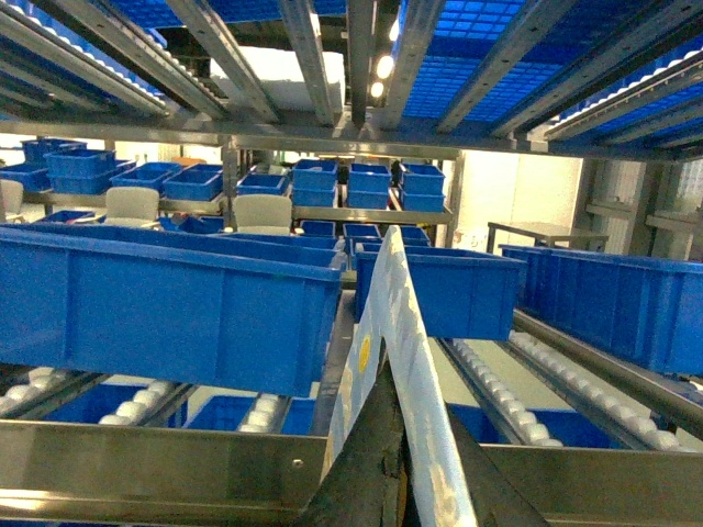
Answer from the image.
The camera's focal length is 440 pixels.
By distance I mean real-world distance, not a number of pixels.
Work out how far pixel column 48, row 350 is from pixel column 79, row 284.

0.089 m.

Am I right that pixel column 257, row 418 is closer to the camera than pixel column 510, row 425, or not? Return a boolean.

True

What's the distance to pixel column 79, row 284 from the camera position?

0.522 m.

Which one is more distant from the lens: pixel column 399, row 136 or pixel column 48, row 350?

Pixel column 399, row 136.

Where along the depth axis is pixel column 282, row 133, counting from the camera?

1.223 m.

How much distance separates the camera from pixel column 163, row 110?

1.103 m.

